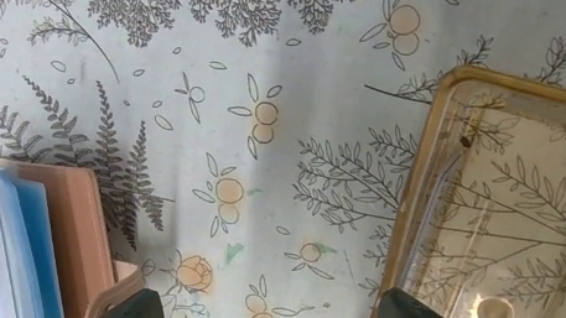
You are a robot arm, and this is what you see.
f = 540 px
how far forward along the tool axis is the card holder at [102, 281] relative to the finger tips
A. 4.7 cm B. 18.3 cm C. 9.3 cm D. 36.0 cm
A. 4.7 cm
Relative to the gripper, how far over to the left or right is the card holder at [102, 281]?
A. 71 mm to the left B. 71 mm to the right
A. 71 mm to the left
